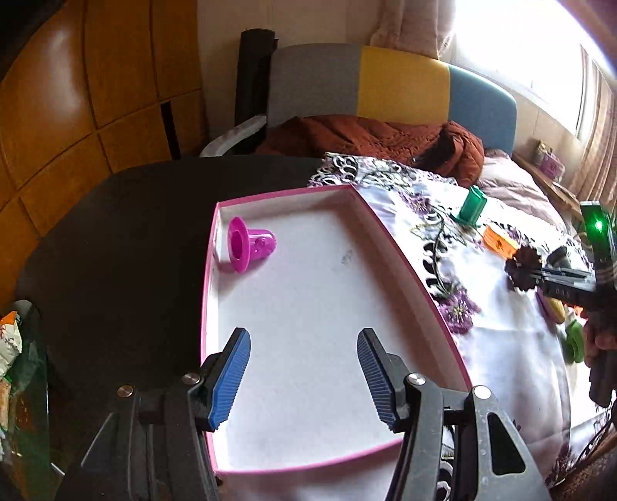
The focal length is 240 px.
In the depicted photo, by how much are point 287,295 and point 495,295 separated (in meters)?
0.253

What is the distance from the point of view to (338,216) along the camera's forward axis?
308 millimetres

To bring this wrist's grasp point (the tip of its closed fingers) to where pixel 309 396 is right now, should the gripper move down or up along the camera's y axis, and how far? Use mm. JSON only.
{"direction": "down", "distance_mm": 61}

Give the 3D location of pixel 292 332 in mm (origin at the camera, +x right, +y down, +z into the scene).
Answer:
(-9, 54, 199)

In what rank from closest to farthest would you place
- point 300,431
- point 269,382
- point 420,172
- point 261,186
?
point 300,431
point 269,382
point 261,186
point 420,172

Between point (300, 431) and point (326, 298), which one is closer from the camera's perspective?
point (300, 431)

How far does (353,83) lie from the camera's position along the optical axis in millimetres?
701

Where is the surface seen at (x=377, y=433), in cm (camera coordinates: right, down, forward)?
(5.4, 12.0, 13.7)

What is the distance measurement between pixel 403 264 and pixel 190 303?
21.7 centimetres

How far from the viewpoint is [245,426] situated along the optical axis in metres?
0.144

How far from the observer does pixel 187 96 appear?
2.947ft

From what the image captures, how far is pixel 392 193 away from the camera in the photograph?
1.169ft

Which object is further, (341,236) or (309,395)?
(341,236)

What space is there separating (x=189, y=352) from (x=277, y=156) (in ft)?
1.405

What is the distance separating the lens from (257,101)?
867 mm

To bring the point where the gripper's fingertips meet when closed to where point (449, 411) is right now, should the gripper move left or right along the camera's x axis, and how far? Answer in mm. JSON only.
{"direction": "right", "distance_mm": 51}

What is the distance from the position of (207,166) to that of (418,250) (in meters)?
0.454

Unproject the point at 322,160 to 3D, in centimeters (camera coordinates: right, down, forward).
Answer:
(3.7, -21.1, 42.3)

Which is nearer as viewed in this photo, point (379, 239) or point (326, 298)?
point (326, 298)

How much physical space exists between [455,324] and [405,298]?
2.46 inches

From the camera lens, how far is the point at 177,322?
0.684ft

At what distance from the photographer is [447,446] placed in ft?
0.404

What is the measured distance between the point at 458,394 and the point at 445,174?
0.692 metres

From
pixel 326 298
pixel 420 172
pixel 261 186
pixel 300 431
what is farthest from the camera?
pixel 420 172

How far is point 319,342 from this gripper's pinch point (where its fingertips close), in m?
0.068

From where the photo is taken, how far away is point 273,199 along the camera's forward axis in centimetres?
30.5

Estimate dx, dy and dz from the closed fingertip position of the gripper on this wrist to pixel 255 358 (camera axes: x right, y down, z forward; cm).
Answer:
(-3.9, 3.8, 5.3)
